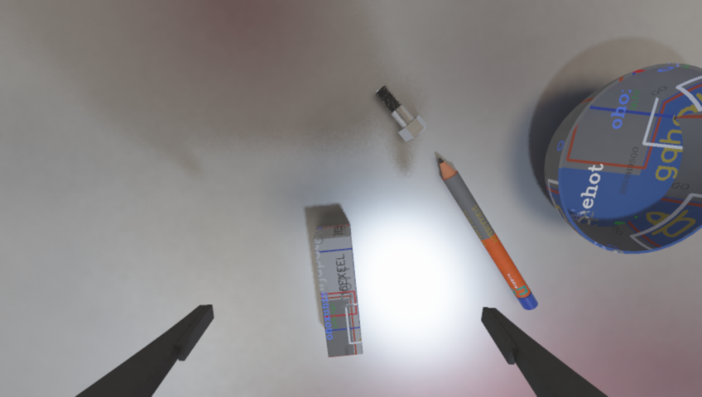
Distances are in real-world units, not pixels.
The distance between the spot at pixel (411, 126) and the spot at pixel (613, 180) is 0.127 m.
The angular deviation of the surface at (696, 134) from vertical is 25 degrees.
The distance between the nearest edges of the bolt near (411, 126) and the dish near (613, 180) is 0.067 m.
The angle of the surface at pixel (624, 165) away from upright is 90 degrees.
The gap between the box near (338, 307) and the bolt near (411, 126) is 0.057 m.
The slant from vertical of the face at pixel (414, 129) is 89 degrees.
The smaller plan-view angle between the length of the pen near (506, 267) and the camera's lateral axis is 55 degrees.
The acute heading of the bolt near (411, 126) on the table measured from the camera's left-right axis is 48 degrees.
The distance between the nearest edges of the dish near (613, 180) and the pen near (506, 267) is 0.034 m.
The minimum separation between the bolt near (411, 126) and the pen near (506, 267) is 0.019 m.
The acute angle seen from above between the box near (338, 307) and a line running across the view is 85 degrees.
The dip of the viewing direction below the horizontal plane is 78 degrees.
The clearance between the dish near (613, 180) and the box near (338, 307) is 0.109 m.
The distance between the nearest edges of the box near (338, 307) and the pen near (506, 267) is 0.059 m.
